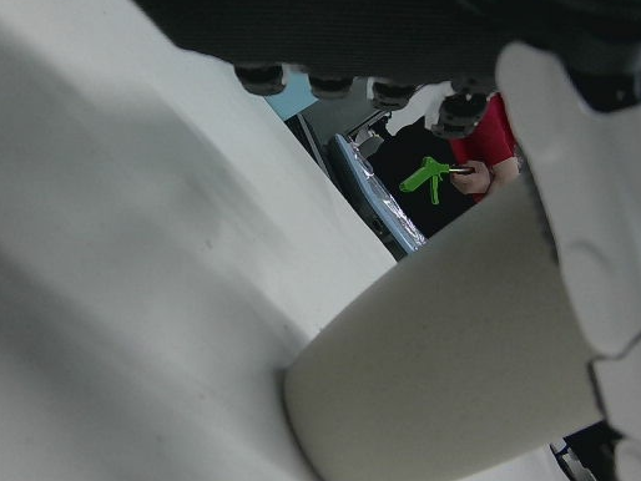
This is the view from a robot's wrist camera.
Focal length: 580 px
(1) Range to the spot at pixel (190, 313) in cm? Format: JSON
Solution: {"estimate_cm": 17.6}
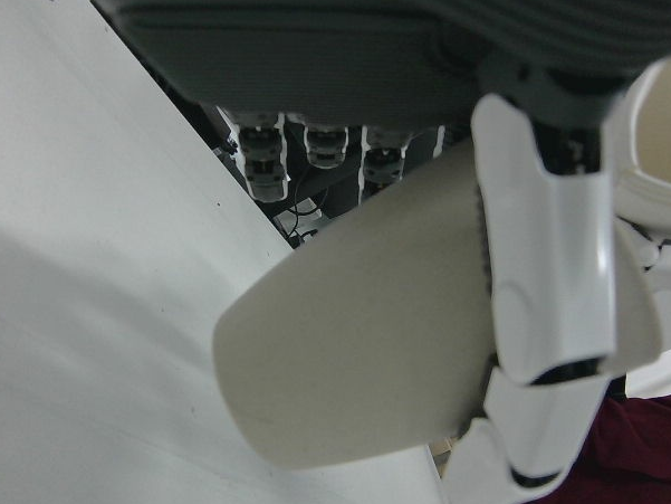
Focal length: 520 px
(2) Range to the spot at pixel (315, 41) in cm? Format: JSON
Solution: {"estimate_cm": 7.5}
